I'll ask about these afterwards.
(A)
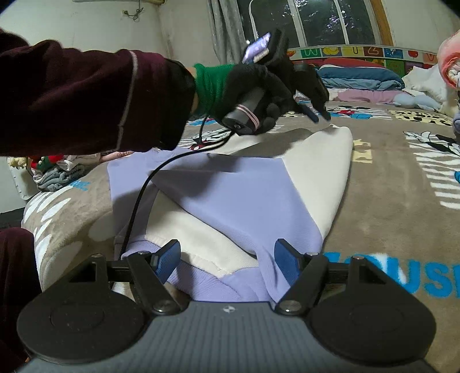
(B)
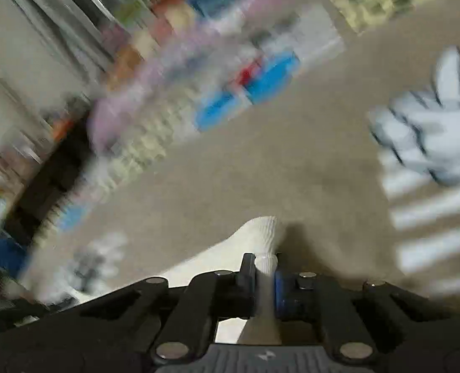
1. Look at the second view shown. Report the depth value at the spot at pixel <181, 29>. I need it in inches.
The camera is 40.2 inches from the spot at pixel <181, 29>.
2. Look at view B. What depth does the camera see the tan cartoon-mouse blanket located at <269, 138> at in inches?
Looks like 11.5 inches.
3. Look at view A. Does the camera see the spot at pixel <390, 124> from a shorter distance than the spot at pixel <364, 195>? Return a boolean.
false
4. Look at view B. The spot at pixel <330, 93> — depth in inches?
About 10.8 inches from the camera.
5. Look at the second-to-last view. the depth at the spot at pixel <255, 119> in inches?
9.4 inches.
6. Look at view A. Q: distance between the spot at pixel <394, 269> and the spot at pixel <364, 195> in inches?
~3.8 inches
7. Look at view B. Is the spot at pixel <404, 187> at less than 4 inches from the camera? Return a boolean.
false
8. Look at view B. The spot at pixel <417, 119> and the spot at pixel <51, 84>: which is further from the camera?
The spot at pixel <51, 84> is the more distant one.
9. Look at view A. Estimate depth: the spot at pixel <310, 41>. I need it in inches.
51.2 inches from the camera.
